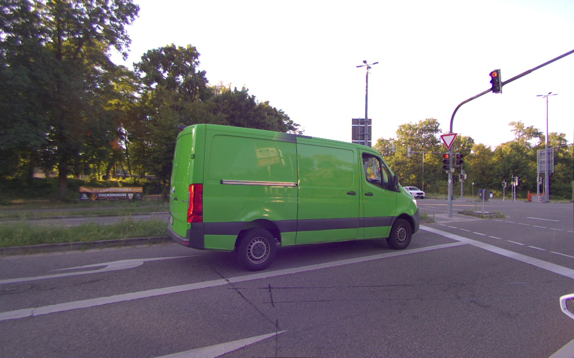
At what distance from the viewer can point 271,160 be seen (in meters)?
5.11

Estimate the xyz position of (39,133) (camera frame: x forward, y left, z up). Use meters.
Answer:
(16.92, 14.37, 2.63)

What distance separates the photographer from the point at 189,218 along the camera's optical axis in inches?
174

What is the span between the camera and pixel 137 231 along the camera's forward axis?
6914 millimetres

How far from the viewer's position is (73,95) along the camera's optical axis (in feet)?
57.9

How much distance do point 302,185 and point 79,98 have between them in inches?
722

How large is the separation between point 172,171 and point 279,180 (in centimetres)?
187

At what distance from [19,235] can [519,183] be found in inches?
2893

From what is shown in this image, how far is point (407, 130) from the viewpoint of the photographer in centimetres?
7542

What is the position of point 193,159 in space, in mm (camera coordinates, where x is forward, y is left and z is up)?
(4445, 1446, 313)

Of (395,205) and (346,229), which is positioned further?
(395,205)

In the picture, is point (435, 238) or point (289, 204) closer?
point (289, 204)

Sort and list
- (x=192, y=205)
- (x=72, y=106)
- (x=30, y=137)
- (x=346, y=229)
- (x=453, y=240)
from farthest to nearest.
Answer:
(x=72, y=106) > (x=30, y=137) > (x=453, y=240) > (x=346, y=229) > (x=192, y=205)

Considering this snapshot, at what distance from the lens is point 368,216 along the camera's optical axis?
6.20m

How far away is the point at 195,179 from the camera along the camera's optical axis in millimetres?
4382

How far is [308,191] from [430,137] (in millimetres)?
78736

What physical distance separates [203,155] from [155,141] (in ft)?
65.2

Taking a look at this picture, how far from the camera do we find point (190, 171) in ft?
14.5

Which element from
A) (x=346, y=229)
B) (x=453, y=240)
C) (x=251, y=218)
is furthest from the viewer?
(x=453, y=240)

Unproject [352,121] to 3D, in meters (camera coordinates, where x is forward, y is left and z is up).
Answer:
(32.73, -7.04, 6.37)

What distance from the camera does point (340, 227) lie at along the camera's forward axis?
5.86 meters

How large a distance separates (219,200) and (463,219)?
39.1ft
